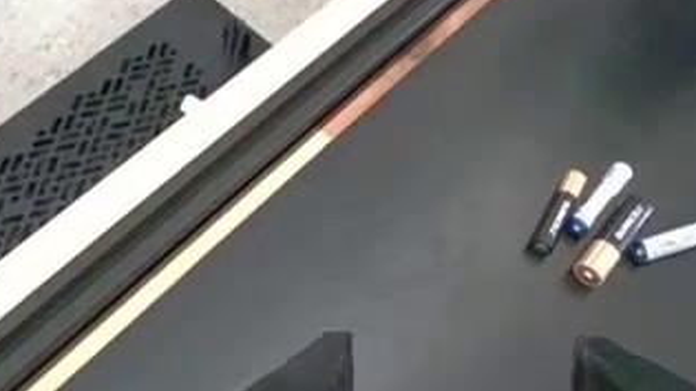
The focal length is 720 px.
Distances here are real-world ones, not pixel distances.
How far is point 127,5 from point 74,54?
0.481 feet

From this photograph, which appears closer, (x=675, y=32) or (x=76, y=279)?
(x=76, y=279)

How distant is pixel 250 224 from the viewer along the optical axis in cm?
30.5

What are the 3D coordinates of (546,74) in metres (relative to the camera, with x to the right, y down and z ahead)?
(0.101, -0.061, 0.361)

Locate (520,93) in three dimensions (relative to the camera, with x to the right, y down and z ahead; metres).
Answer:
(0.086, -0.050, 0.353)

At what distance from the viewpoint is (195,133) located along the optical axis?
0.307 m

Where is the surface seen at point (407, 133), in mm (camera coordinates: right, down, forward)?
(28, -28, 335)

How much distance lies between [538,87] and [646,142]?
6.0cm

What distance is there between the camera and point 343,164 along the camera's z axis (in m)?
0.324

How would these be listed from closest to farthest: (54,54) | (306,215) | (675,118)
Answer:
1. (306,215)
2. (675,118)
3. (54,54)

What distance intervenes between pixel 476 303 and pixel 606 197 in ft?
0.265

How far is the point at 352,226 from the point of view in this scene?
310 mm

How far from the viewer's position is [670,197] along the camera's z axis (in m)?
0.335

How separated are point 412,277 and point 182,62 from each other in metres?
0.427

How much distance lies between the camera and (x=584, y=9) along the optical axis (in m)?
0.384

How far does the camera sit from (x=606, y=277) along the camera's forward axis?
0.312 metres

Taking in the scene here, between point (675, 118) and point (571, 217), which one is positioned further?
point (675, 118)

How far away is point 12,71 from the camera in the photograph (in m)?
1.345

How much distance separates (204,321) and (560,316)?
14.9 centimetres

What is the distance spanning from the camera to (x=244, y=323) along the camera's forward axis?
28.6 centimetres

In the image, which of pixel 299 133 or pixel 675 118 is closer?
pixel 299 133

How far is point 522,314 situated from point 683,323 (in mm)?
76

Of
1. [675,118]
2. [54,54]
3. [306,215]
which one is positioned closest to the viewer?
[306,215]
